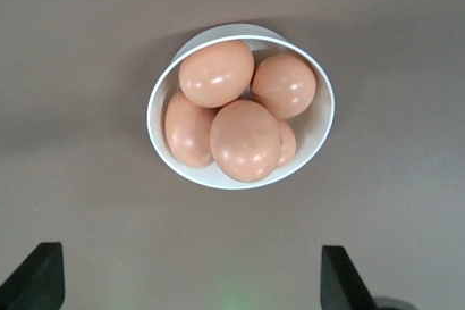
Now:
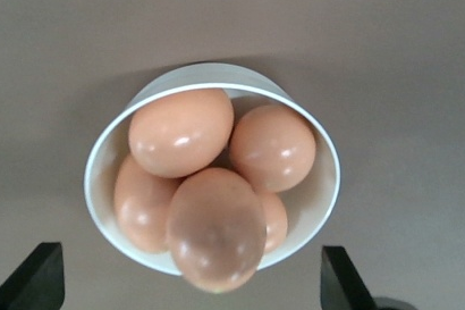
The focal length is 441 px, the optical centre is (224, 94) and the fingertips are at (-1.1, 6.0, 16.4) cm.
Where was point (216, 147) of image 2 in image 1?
[242, 84]
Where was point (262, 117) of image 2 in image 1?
[276, 61]
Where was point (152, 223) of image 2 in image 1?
[196, 143]
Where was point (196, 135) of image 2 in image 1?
[228, 76]
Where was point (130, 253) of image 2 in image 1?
[179, 170]
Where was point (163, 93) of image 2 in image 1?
[201, 46]
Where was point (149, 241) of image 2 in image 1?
[193, 158]
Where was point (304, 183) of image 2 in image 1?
[308, 112]
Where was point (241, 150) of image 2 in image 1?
[260, 86]
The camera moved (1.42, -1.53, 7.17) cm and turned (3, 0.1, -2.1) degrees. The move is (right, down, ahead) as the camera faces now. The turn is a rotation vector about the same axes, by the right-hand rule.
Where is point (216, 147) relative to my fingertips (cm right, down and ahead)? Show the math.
In image 1: (242, 84)
Lens distortion: small
With the camera's turn undone = (242, 84) rotated by (-3, -0.1, 2.1) degrees = (241, 108)
Shift in y = 108 - 147 = -39 px
Pixels from centre = 108 - 94 = 14 px
Depth = (focal length * move down - pixels from centre * move ahead) / shift = (441 * (-1.53) - 14 * 7.17) / (-39) = (-674.73 - 100.38) / (-39) = -775.11 / (-39) = 19.9 cm
Right of the camera = (x - centre x) * depth / focal length = (216 - 224) * 19.9 / 441 = -0.4 cm
Down from the camera = (y - centre y) * depth / focal length = (147 - 94) * 19.9 / 441 = 2.4 cm
From the fingertips = (right, down, depth) - fingertips = (-0.4, 2.4, 19.9) - (-1.1, 6.0, 16.4) = (0.7, -3.6, 3.5) cm
Between the fingers? no
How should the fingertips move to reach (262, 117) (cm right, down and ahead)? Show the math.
In image 1: (276, 61)
Lens distortion: small
With the camera's turn undone = (276, 61) rotated by (-3, -0.1, 2.1) degrees = (276, 86)
Shift in y = 86 - 117 = -31 px
Pixels from centre = 86 - 94 = -8 px
Depth = (focal length * move down - pixels from centre * move ahead) / shift = (441 * (-1.53) - (-8) * 7.17) / (-31) = (-674.73 - (-57.36)) / (-31) = -617.37 / (-31) = 19.9 cm
Right of the camera = (x - centre x) * depth / focal length = (262 - 224) * 19.9 / 441 = 1.7 cm
Down from the camera = (y - centre y) * depth / focal length = (117 - 94) * 19.9 / 441 = 1.0 cm
From the fingertips = (right, down, depth) - fingertips = (1.7, 1.0, 19.9) - (-1.1, 6.0, 16.4) = (2.8, -5.0, 3.5) cm
Between the fingers? no
